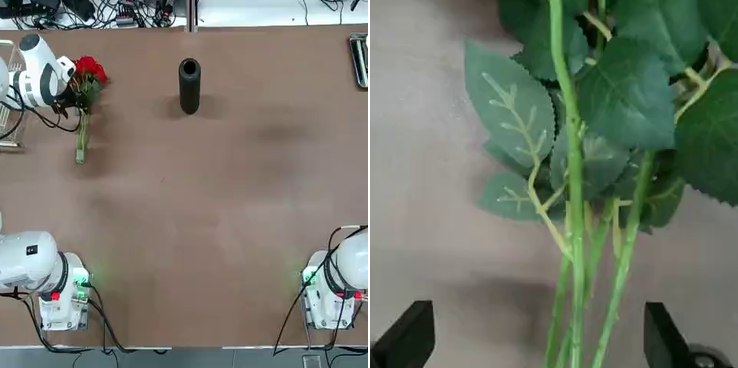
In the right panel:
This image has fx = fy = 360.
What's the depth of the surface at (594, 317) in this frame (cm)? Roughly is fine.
20 cm.
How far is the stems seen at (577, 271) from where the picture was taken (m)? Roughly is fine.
0.15 m.
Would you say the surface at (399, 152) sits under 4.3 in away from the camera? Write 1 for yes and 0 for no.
0
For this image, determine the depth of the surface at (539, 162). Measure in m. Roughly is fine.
0.16 m.
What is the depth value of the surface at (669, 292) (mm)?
197 mm.
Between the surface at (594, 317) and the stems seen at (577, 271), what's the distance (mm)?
59 mm.
